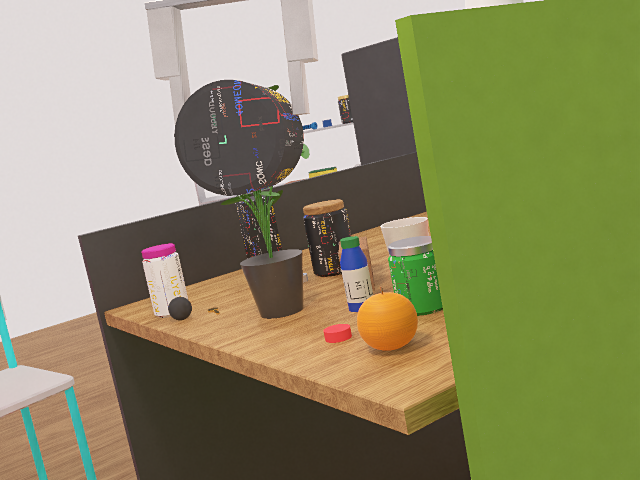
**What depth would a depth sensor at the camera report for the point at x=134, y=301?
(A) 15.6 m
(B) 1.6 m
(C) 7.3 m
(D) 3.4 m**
(B) 1.6 m

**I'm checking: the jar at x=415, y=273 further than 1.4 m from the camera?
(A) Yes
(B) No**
(B) No

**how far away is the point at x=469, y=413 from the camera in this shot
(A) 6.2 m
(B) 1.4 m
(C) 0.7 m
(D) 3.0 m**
(C) 0.7 m

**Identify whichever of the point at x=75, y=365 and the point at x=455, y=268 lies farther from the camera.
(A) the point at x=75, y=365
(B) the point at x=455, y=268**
(A) the point at x=75, y=365

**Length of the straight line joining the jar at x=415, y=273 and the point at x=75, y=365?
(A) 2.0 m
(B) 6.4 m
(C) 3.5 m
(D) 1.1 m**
(C) 3.5 m

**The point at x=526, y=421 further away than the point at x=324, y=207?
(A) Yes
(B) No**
(B) No

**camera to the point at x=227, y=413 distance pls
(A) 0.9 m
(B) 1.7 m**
(B) 1.7 m

